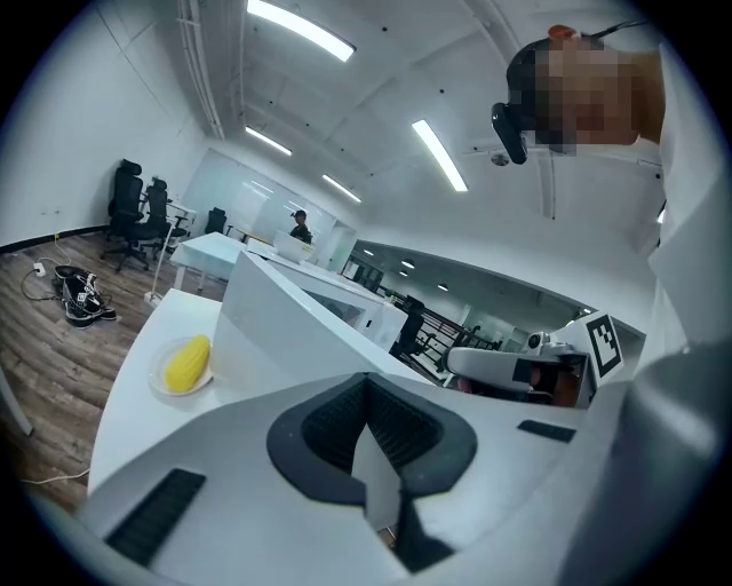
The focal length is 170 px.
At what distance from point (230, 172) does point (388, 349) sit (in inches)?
226.01

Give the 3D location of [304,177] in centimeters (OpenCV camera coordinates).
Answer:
(-178.7, -335.5, 446.9)

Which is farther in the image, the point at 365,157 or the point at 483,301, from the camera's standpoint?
the point at 483,301

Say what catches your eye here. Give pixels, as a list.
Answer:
- door (287, 326)

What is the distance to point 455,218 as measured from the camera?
3426mm

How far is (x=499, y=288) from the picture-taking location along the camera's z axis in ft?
16.954

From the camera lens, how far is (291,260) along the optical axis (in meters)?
0.369

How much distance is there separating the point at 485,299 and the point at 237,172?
871.8cm

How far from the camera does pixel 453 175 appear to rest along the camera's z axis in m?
1.936

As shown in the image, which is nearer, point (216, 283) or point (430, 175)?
point (216, 283)

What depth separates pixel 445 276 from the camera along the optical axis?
568.3 cm

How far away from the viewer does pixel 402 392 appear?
8.2 centimetres

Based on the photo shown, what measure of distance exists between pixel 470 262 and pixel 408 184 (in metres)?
2.582

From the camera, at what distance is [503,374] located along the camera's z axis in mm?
115

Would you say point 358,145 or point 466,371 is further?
point 358,145

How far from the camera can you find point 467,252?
3.150 meters

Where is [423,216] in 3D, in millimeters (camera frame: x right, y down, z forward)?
(1485, -1854, 4037)

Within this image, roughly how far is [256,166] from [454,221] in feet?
17.417
